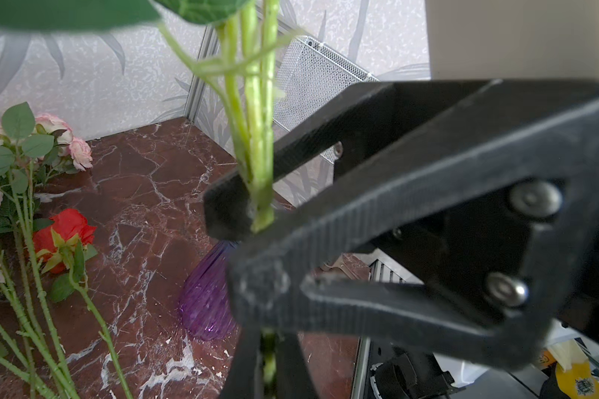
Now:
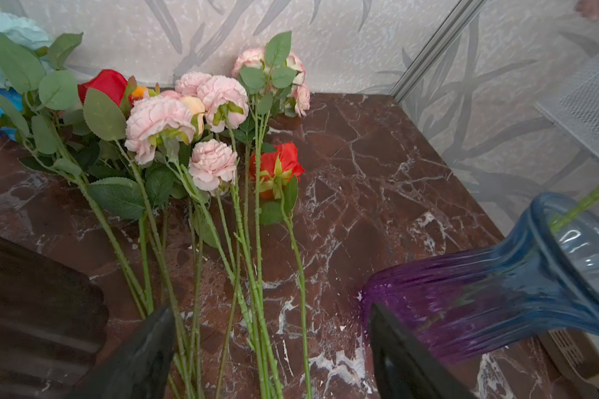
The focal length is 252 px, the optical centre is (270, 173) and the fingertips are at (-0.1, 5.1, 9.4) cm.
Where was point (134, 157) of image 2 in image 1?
out of view
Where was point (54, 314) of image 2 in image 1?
out of view
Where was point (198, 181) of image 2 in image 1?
out of view
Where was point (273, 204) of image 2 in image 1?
[64, 276]
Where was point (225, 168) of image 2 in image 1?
out of view
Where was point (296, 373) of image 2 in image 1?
out of view
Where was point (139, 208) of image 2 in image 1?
out of view
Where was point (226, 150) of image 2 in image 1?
out of view
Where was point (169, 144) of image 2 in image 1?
out of view
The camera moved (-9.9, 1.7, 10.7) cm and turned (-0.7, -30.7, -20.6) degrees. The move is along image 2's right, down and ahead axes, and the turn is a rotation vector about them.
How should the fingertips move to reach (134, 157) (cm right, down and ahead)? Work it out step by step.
In image 1: out of view, so can't triangulate
Depth ≈ 27.0 cm
Right of the camera = (x − centre x) × depth ÷ focal length = (134 − 270) × 27.0 ÷ 252 = -14.6 cm
Down from the camera = (y − centre y) × depth ÷ focal length = (157 − 173) × 27.0 ÷ 252 = -1.7 cm
From the fingertips = (right, down, depth) − fingertips = (-14.6, -1.7, 27.0) − (-0.1, 5.1, 9.4) = (-14.5, -6.8, 17.6) cm
Would the fingertips close on that exact spot? no
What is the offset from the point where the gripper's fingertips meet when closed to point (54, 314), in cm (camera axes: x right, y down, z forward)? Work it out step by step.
In image 1: out of view, so can't triangulate
Depth ≈ 16.1 cm
Right of the camera ≈ -13.9 cm
Down from the camera ≈ 8.4 cm
From the fingertips = (right, down, depth) − fingertips = (-13.9, 8.4, 16.1) − (-0.1, 5.1, 9.4) = (-13.8, 3.3, 6.7) cm
Would the fingertips close on that exact spot? no
